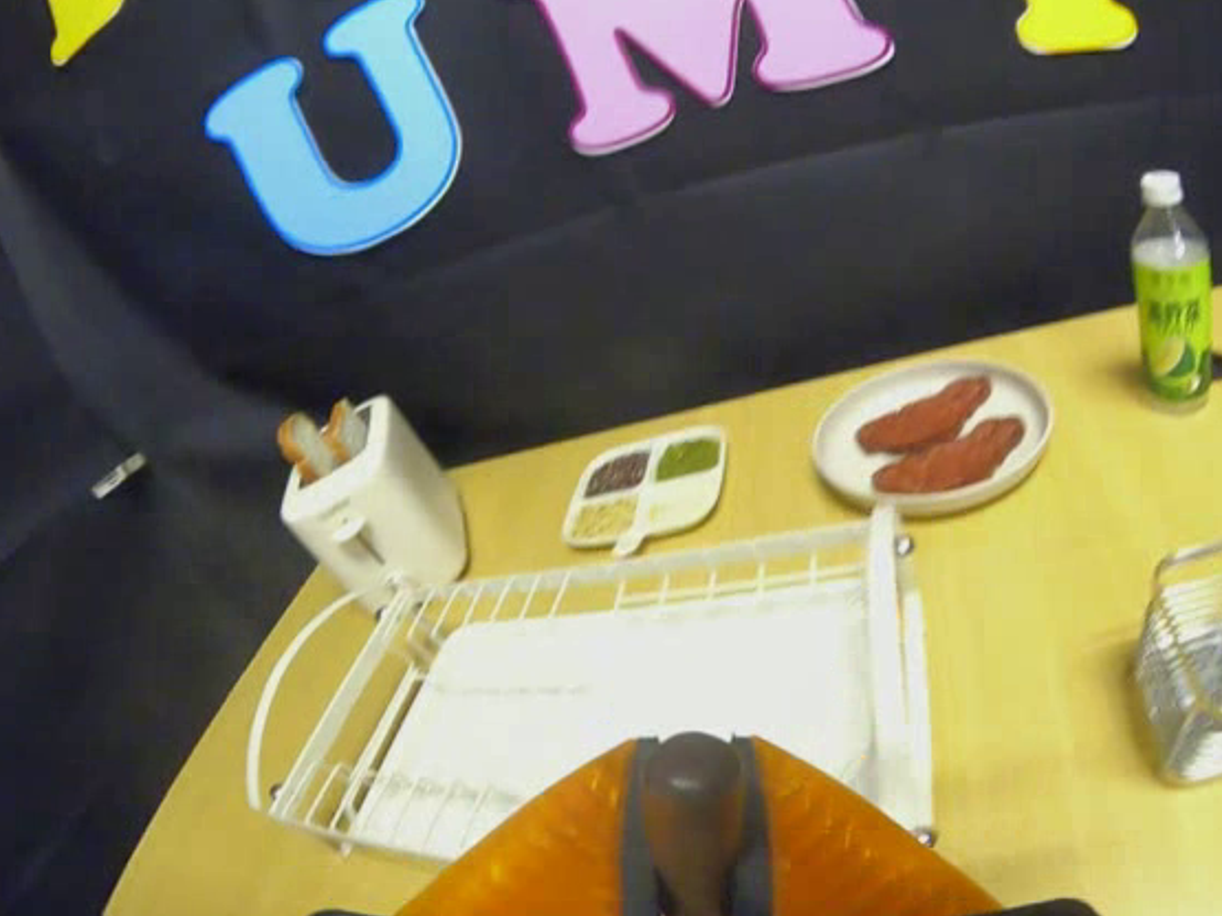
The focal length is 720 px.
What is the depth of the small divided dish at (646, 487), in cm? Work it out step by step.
Actual size ≈ 16.2 cm
Edges: (565, 518), (725, 470)
Size in pixels = √((725 − 565)² + (518 − 470)²) = 167 px
Distance = focal length × actual size ÷ size in pixels = 720 × 16.2 ÷ 167 = 69.8 cm
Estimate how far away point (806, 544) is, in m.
0.446
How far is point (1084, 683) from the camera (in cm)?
33.7
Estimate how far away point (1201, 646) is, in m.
0.302
